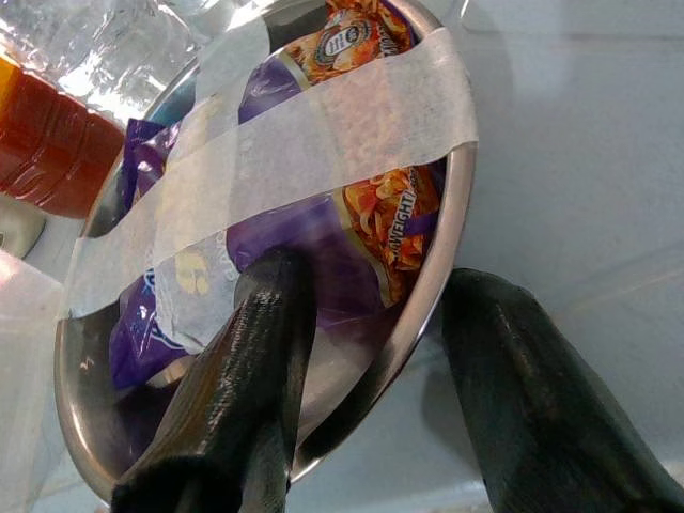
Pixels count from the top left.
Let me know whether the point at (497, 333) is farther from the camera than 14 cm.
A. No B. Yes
A
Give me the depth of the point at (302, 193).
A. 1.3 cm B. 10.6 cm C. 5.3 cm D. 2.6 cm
B
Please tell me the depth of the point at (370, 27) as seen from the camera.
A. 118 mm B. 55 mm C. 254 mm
A
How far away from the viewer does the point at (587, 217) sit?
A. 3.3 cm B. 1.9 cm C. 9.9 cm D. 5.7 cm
C
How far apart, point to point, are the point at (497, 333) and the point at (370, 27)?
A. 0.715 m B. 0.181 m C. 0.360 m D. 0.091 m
D
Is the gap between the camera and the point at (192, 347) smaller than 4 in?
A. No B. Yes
A
